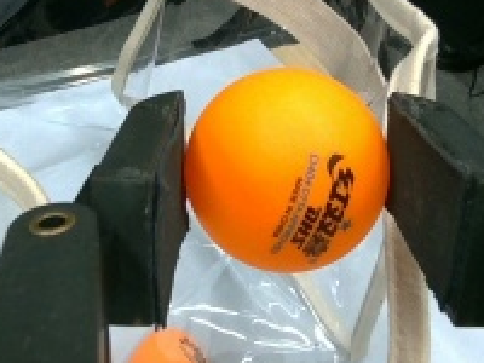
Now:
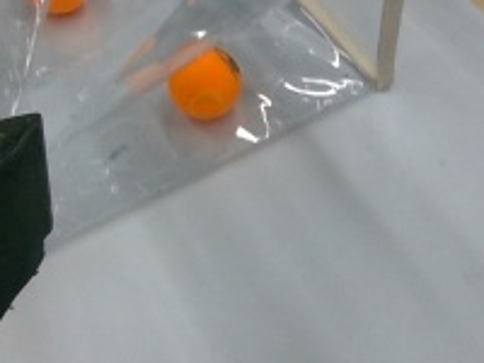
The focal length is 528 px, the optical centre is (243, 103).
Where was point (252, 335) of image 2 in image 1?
out of view
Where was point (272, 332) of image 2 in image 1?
out of view
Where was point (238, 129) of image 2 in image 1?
out of view
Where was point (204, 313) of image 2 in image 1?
out of view
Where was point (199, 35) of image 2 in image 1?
hidden
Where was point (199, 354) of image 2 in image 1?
out of view
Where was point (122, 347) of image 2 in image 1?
out of view
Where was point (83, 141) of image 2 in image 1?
out of view
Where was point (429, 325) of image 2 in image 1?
out of view
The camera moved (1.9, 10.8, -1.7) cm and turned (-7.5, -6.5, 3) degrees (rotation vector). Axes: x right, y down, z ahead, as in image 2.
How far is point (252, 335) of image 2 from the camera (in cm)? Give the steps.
Match in image 1: out of view, so can't triangulate
Estimated depth: about 22.7 cm
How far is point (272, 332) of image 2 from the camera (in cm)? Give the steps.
Match in image 1: out of view, so can't triangulate
Estimated depth: about 22.8 cm
